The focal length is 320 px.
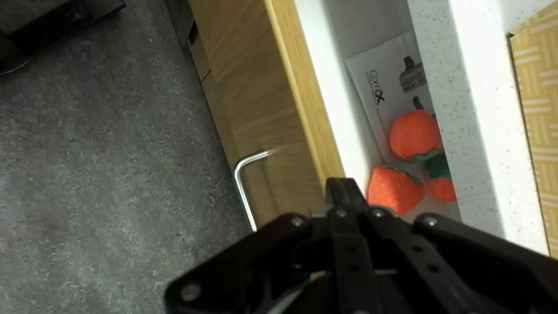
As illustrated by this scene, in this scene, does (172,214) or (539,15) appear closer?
(539,15)

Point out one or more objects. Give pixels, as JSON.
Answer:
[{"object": "printed sheet", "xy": [370, 96]}]

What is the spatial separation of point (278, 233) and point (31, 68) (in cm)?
97.4

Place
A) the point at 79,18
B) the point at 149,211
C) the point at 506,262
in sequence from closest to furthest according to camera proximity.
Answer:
the point at 506,262 < the point at 79,18 < the point at 149,211

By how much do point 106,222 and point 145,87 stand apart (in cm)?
38.7

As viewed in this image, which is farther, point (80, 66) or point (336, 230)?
point (80, 66)

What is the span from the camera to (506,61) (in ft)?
0.662

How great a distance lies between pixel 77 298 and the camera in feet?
2.762

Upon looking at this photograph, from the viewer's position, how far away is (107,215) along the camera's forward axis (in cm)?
87.0

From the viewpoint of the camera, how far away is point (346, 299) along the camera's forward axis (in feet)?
0.245

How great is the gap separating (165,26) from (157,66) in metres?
0.120

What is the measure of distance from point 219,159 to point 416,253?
3.025 ft

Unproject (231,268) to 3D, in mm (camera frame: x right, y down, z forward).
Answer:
(-15, 33, 95)

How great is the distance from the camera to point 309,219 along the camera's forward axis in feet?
0.407

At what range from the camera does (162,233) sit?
3.023 feet

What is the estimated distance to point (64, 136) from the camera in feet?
2.747

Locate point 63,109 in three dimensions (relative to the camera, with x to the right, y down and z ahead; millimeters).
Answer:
(-567, -125, 837)

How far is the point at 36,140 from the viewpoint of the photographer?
815 millimetres
